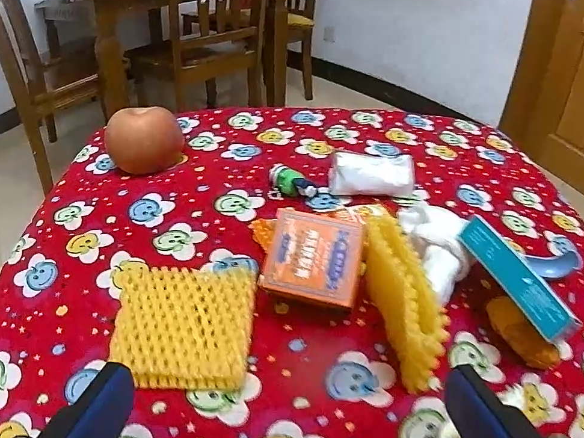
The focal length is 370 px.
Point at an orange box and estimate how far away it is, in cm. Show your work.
Pixel: (315, 259)
Endpoints: (270, 244), (360, 265)
Apparent span = sqrt((360 - 270)**2 + (265 - 244)**2) = 92 px
Real span ~ 4.8 cm
Distance = focal length * real span / apparent span = 370 * 4.8 / 92 = 19.3 cm
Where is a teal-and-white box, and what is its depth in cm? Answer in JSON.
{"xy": [516, 277], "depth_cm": 17.5}
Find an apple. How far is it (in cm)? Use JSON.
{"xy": [144, 139], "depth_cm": 29.8}
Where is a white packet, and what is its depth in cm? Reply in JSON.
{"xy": [372, 172], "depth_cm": 28.7}
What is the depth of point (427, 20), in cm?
142.6
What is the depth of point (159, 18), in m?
1.899
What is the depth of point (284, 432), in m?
0.166
